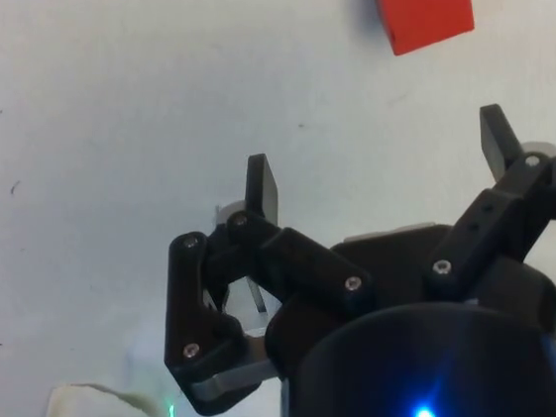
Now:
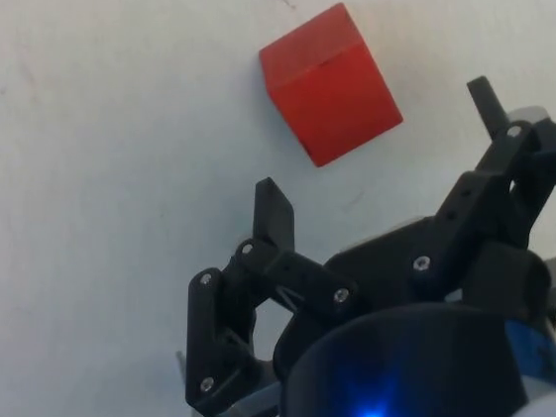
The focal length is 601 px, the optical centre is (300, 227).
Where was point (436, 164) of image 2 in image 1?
[474, 77]
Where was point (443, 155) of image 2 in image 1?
[482, 70]
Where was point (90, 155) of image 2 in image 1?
[195, 11]
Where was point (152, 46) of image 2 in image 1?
out of view
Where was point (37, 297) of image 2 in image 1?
[112, 134]
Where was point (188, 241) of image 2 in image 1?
[254, 107]
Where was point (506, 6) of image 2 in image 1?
out of view
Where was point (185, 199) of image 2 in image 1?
[262, 68]
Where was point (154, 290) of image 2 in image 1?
[212, 147]
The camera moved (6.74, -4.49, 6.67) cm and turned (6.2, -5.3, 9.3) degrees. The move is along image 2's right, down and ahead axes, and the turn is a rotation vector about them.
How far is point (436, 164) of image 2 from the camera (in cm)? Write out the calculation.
Same point in image 1: (474, 77)
Lens distortion: small
Without the rotation = (474, 77) rotated by (-6.2, 5.3, -9.3) degrees = (509, 110)
Disparity in x = 509 - 436 = 73 px
Pixels from centre = 509 - 300 = 209 px
Depth = (focal length × move right - pixels from centre × move ahead) / disparity = (601 × 6.74 - 209 × 6.67) / 73 = (4050.74 - 1394.03) / 73 = 2656.71 / 73 = 36.4 cm
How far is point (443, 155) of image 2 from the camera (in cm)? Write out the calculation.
Same point in image 1: (482, 70)
Lens distortion: small
Without the rotation = (482, 70) rotated by (-6.2, 5.3, -9.3) degrees = (516, 102)
Disparity in x = 516 - 443 = 73 px
Pixels from centre = 516 - 300 = 216 px
Depth = (focal length × move right - pixels from centre × move ahead) / disparity = (601 × 6.74 - 216 × 6.67) / 73 = (4050.74 - 1440.72) / 73 = 2610.02 / 73 = 35.8 cm
